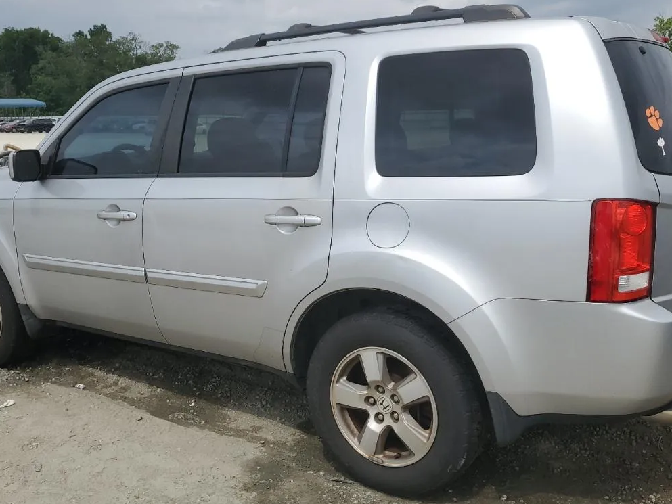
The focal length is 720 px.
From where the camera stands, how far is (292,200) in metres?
3.08

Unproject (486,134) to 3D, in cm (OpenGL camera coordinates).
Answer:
(56, 44, -268)

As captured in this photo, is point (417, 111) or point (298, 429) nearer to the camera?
point (417, 111)

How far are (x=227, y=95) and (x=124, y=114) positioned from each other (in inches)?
31.0

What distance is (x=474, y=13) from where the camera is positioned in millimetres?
2926

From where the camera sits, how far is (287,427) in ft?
12.2

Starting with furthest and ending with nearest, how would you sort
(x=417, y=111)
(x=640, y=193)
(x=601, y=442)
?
(x=601, y=442)
(x=417, y=111)
(x=640, y=193)

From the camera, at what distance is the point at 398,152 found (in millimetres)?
2876

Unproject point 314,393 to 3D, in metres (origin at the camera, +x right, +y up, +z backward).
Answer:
(-0.09, -0.61, -3.12)

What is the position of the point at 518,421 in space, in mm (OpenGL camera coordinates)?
(677, -632, -2672)

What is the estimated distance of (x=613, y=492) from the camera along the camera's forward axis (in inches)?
119

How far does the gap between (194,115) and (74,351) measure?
226cm

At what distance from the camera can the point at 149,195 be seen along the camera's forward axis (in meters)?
3.61

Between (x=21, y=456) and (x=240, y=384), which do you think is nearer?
(x=21, y=456)

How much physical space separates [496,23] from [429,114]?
42cm

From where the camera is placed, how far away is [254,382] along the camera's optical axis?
435cm

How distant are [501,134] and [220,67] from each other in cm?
155

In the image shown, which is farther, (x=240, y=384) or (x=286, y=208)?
(x=240, y=384)

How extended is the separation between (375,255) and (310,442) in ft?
3.97

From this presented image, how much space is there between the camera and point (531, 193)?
2508 mm

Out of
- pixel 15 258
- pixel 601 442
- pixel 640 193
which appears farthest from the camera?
pixel 15 258

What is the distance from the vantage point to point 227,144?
3430 mm

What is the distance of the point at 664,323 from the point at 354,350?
46.0 inches
